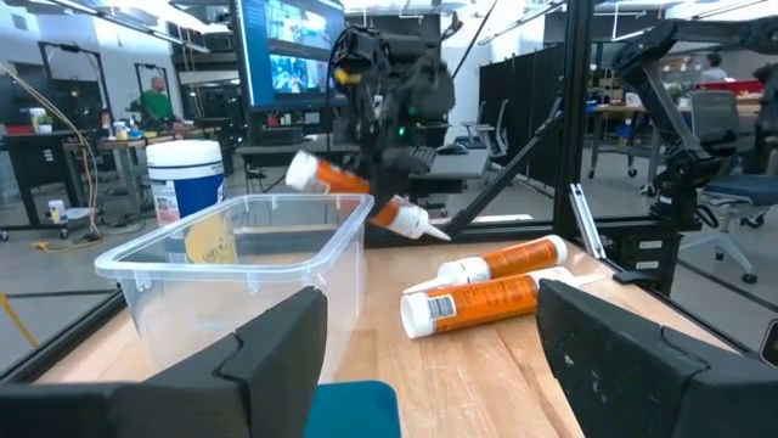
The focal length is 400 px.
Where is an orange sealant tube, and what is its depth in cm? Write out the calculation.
Position in the image: (446, 309)
Edge pixels: (485, 282), (492, 320)
Span in the image = √((492 − 485)² + (320 − 282)²) = 39 px
Actual span ≈ 4.5 cm
Distance from the camera = focal length × actual span / span in the image = 400 × 4.5 / 39 = 46.2 cm
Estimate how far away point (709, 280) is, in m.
2.383
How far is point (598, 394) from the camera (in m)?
0.078
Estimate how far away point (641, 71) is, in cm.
73.0
